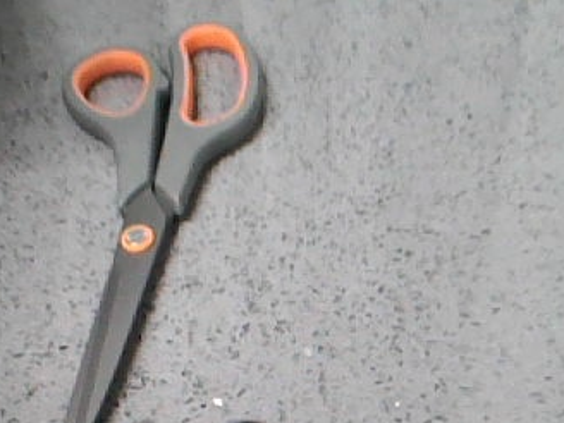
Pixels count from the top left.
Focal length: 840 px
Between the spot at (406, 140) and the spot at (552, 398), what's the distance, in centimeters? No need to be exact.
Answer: Somewhere around 11 cm.
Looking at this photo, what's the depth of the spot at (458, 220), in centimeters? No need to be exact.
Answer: I'd estimate 28 cm.
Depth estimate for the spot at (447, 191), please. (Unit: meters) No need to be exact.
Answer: It's about 0.29 m away.
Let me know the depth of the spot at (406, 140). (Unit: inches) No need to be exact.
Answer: The spot at (406, 140) sits about 12 in away.
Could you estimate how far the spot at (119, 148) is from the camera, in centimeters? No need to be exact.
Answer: 30 cm or so.
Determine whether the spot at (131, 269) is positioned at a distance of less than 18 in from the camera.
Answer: Yes.
